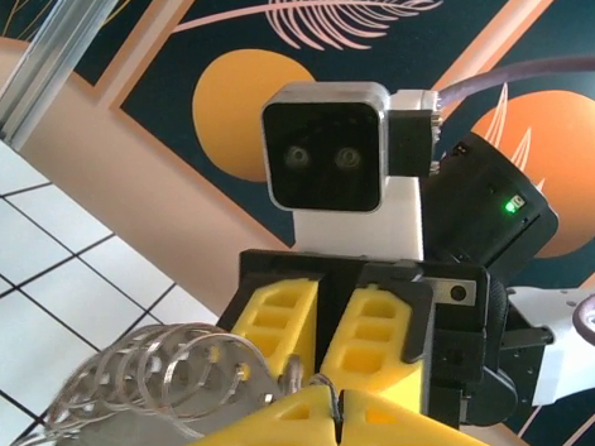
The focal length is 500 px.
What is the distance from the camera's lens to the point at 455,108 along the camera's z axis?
65.4cm

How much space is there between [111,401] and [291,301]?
0.063 meters

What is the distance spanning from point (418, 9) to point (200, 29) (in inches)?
11.22

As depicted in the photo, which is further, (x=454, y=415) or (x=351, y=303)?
(x=454, y=415)

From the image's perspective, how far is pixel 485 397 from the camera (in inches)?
10.42

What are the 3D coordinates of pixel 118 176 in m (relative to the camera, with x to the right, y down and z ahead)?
(-0.255, -0.066, 0.728)

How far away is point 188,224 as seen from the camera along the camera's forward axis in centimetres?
73.3

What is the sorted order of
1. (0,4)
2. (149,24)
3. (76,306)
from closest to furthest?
(76,306) < (0,4) < (149,24)

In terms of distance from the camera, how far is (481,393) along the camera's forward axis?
0.863 ft

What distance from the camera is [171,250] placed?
744 millimetres

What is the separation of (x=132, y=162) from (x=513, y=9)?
54.8cm

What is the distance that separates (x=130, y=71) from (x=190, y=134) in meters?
0.114

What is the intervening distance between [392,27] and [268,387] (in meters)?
0.610

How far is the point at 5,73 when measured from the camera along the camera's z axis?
660 mm

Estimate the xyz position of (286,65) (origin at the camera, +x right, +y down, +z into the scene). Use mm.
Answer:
(-14, -209, 668)

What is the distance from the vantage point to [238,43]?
66.8cm

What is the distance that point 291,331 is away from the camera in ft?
0.474

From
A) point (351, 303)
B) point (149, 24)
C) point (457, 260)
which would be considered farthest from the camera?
point (149, 24)

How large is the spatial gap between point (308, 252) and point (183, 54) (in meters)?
0.558

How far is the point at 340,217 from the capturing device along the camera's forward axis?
190 millimetres

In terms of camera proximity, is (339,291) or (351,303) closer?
(351,303)

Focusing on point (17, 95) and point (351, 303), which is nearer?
point (351, 303)

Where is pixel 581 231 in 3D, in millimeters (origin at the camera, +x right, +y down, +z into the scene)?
(398, 12, 673)
